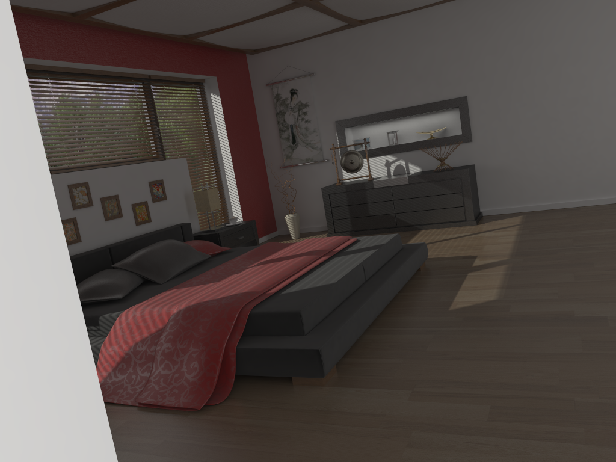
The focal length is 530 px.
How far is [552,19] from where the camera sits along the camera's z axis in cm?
549

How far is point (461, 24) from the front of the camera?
5.85 m

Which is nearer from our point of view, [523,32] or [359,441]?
[359,441]

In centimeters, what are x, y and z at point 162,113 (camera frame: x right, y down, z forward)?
(-155, -125, 566)

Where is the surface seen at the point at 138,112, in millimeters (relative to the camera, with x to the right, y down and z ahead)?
(-1699, -1186, 5351)

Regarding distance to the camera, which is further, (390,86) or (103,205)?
(390,86)

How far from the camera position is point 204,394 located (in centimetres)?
243

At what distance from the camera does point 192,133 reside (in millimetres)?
6129

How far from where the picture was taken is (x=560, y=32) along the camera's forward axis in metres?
5.48

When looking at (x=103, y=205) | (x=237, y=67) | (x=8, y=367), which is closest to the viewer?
(x=8, y=367)

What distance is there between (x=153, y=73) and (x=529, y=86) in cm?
395

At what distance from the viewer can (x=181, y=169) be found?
546 centimetres

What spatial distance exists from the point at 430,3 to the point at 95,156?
12.2 ft

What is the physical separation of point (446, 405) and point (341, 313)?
858mm

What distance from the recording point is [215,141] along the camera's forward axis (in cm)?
652

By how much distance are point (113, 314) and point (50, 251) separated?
3.13 metres

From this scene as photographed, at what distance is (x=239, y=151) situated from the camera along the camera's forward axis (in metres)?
6.64

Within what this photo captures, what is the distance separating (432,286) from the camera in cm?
369

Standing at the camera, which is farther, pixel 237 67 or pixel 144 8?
pixel 237 67

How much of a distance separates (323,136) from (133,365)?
4.58 m

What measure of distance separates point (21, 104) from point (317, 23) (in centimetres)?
580

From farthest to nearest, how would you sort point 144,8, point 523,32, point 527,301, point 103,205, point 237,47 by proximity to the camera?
point 237,47
point 523,32
point 103,205
point 144,8
point 527,301

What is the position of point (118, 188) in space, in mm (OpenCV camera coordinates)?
(-1654, -370, 4650)
